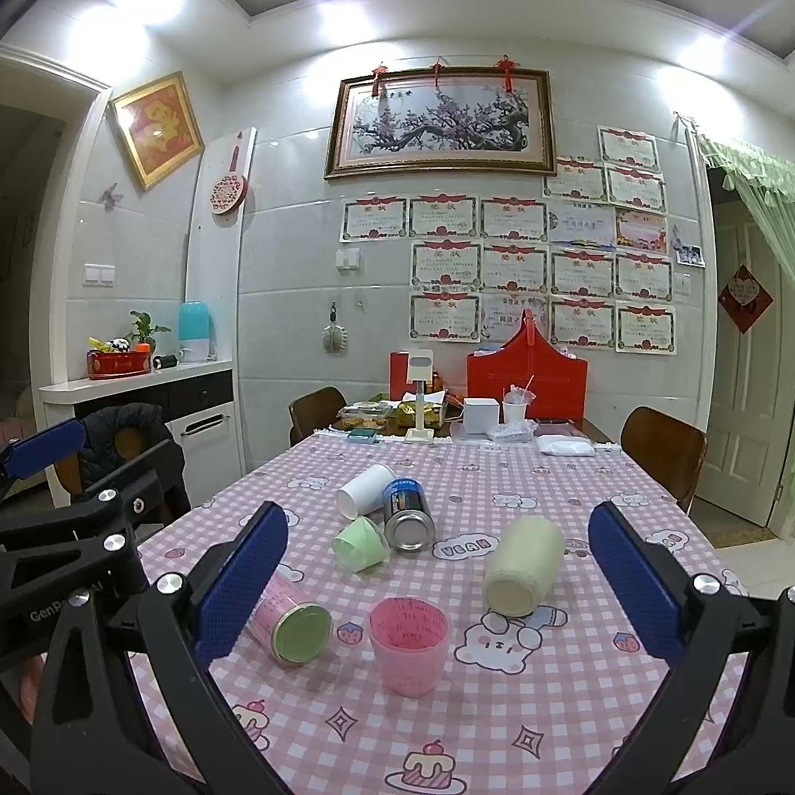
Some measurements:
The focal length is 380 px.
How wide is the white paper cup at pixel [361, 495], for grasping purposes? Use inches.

2.3

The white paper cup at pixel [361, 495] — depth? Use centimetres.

54.0

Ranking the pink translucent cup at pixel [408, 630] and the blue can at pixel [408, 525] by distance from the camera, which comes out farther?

blue can

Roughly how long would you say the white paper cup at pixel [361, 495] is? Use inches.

4.0

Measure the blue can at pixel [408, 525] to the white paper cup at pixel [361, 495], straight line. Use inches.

4.6

